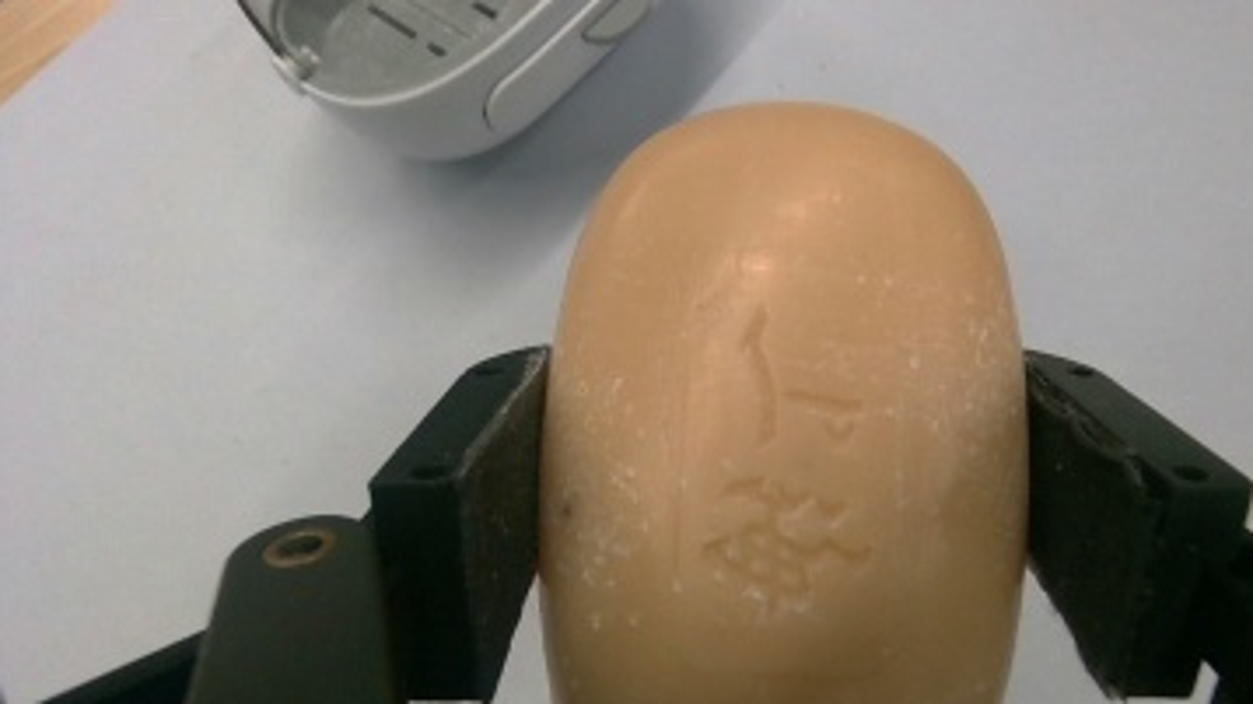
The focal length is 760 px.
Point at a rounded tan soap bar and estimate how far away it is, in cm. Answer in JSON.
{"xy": [785, 422], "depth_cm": 8.1}
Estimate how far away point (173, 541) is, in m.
0.205
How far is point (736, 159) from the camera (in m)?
0.092
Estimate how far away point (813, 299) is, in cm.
8.4
